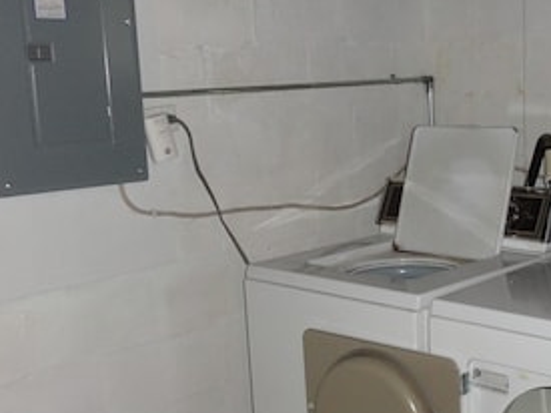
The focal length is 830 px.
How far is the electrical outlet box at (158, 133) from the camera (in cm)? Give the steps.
Opposite edges: (157, 111), (163, 161)
Actual size: about 12.9 cm
Size in the image = sqrt((163 - 157)^2 + (161 - 111)^2) = 50 px
Depth = focal length * actual size / size in the image = 830 * 12.9 / 50 = 214.1 cm
